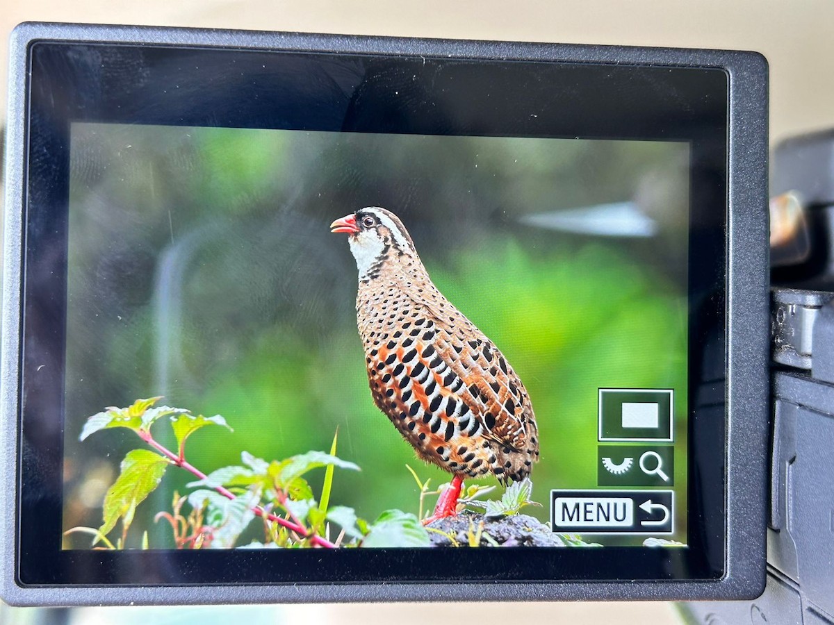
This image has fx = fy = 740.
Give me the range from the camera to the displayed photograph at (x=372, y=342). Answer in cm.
Around 7.6 centimeters
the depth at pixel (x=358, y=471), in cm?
Around 7.6 centimeters
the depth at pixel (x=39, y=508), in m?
Around 0.073 meters
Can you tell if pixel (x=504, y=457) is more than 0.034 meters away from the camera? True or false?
True
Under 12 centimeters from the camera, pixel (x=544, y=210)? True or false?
True
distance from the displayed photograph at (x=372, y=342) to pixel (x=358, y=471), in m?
Around 0.013 meters
